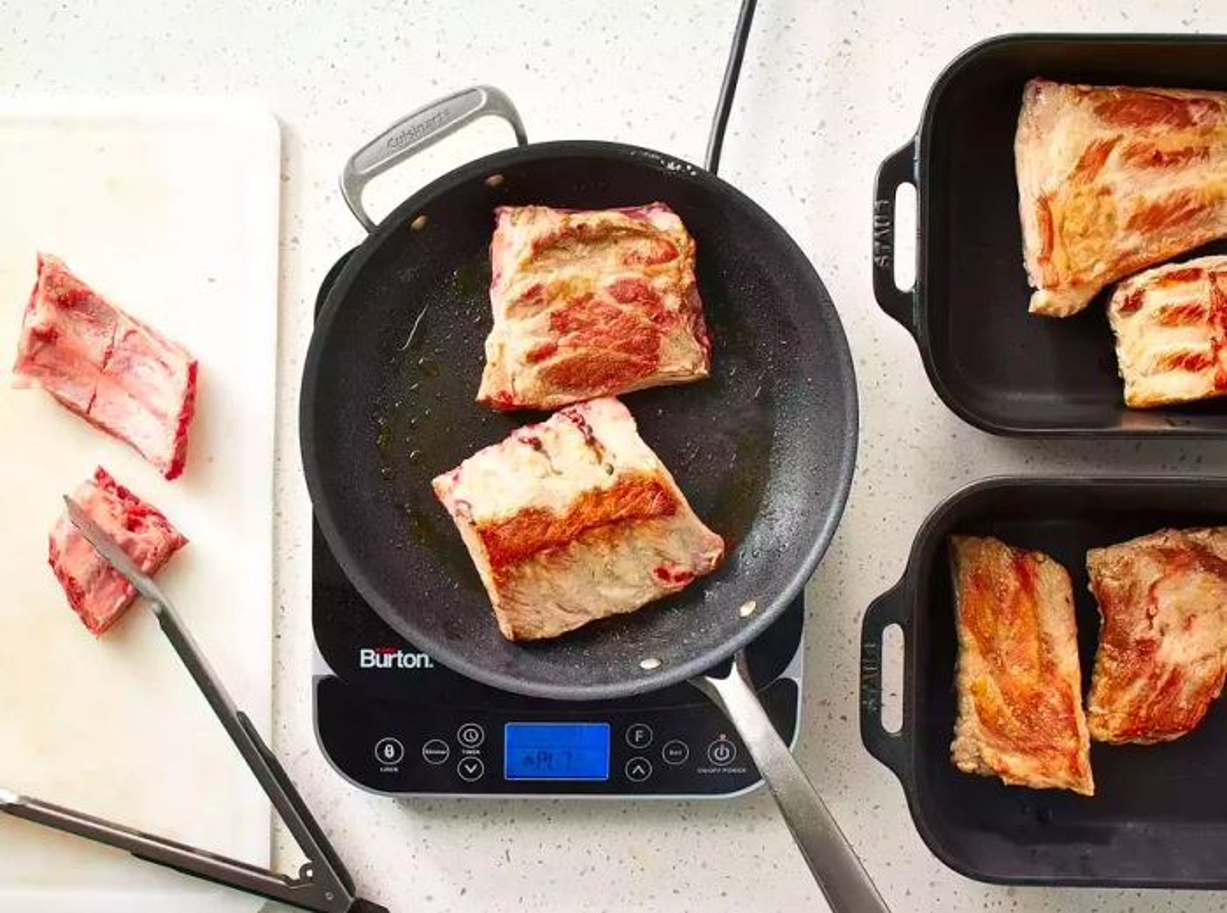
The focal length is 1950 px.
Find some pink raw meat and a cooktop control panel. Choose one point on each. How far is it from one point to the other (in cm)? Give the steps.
Pink raw meat: at (107, 367), depth ≈ 115.5 cm
Cooktop control panel: at (512, 731), depth ≈ 115.8 cm
Difference across the image ≈ 32.2 cm
Depth difference = 115.8 − 115.5 = 0.3 cm
Distance = √(difference across the image² + depth difference²) = √(32.2² + 0.3²) = 32.2 cm
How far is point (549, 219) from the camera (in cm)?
111.0
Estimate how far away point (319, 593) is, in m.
1.148
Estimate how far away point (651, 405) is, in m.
1.150
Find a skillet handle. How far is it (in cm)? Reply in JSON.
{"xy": [794, 796], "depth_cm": 106.2}
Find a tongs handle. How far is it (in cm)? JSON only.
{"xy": [258, 759], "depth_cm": 114.1}
